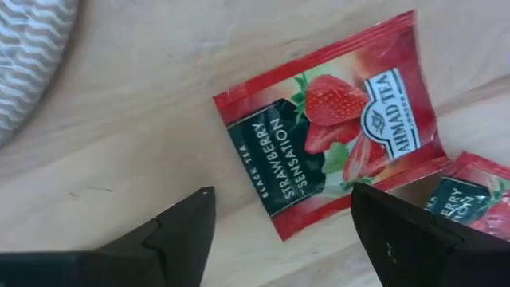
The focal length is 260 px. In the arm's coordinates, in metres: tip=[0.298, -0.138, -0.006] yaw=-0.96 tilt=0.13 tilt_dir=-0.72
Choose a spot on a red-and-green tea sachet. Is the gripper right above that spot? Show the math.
Red-and-green tea sachet: pixel (330, 119)
Where the gripper would land: (281, 191)
Offset right in the image ≈ 0.019 m
Offset up in the image ≈ 0.031 m
Image right, in the arm's axes = (cos(yaw), sin(yaw)) = (cos(-0.96), sin(-0.96)) = (0.574, -0.819)
Image up, in the arm's axes = (-sin(yaw), cos(yaw)) = (0.819, 0.574)
Move = offset right × image right + offset up × image up = 0.019 × (0.574, -0.819) + 0.031 × (0.819, 0.574) = (0.036, 0.002) m
Goal = tip + move = (0.298, -0.138) + (0.036, 0.002) = (0.334, -0.136) m
Length of the move = √(0.036² + 0.002²) = 0.036 m
Lined up (within 0.02 m)? 0.036 ≥ 0.02, so no
